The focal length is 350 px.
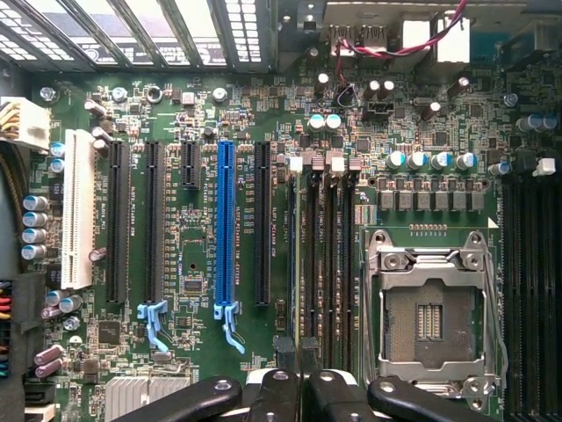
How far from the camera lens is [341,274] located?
19.9 centimetres

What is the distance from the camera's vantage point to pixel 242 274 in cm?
20.0

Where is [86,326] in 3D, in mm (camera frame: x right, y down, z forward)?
(-112, 65, 198)

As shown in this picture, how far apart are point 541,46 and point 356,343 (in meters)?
0.190

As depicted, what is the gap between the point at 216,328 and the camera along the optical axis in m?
0.199

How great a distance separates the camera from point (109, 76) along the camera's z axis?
0.204 m

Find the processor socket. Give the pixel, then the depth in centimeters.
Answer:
[431,317], 19.8 centimeters

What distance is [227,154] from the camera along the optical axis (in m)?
0.194

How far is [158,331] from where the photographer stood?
199 mm

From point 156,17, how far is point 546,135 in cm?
22.5

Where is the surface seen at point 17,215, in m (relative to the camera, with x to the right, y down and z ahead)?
(-0.151, 0.000, 0.196)

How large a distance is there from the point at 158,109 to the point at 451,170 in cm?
17.7

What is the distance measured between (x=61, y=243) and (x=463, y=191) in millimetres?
237

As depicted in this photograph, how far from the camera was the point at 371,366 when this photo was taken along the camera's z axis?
0.197 m

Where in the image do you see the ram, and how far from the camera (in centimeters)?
(292,265), 20.0 centimeters

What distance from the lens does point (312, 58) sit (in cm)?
19.5
